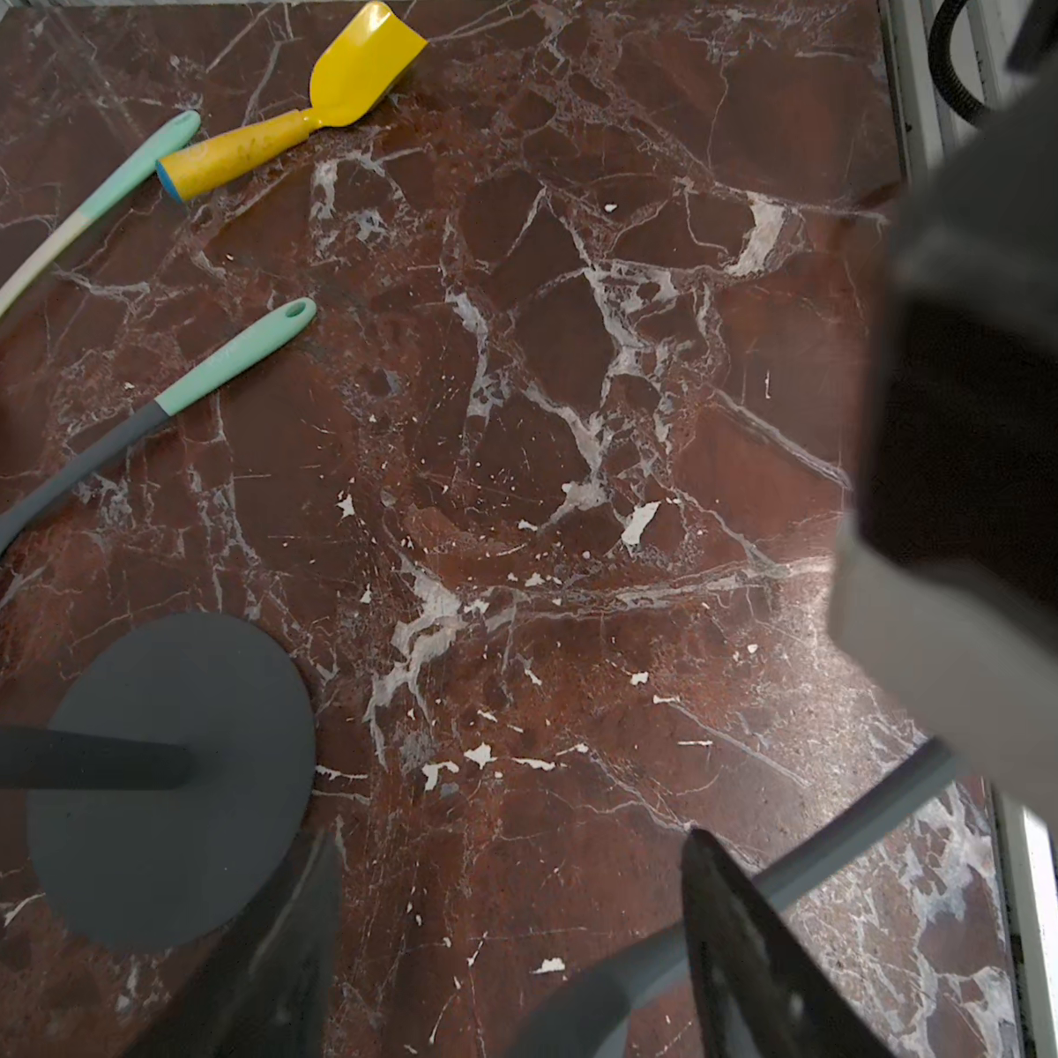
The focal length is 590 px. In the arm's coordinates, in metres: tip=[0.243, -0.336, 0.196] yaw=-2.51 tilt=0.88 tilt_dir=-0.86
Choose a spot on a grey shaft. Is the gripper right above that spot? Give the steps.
Grey shaft: at (151, 416)
Spot straight below the gripper: (555, 819)
Error right in the image ≈ -0.225 m
Error up in the image ≈ 0.198 m
Image right, in the arm's axes = (cos(yaw), sin(yaw)) = (cos(-2.51), sin(-2.51)) = (-0.807, -0.590)
Image up, in the arm's axes = (-sin(yaw), cos(yaw)) = (0.590, -0.807)
Move = error right * image right + error up * image up = -0.225 * (-0.807, -0.590) + 0.198 * (0.590, -0.807) = (0.298, -0.027) m
New position = tip + move = (0.243, -0.336) + (0.298, -0.027) = (0.541, -0.363) m
Distance to move = sqrt(0.298^2 + (-0.027)^2) = 0.299 m
Lined up (within 0.02 m)? 0.299 >= 0.02, so no
